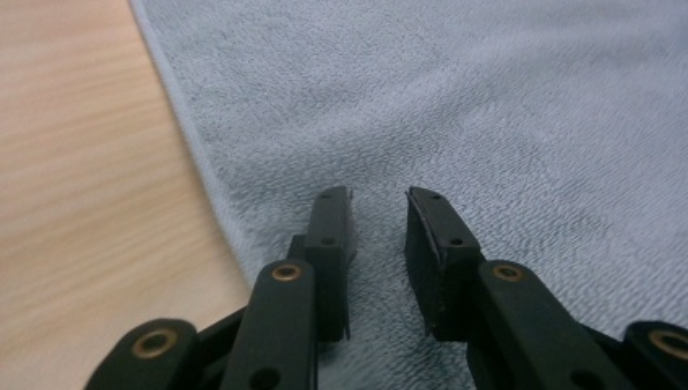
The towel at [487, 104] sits 16.8 cm from the camera.
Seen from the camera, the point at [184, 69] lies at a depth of 14.1 cm.
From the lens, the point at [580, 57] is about 20.4 cm away.
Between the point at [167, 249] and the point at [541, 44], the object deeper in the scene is the point at [541, 44].
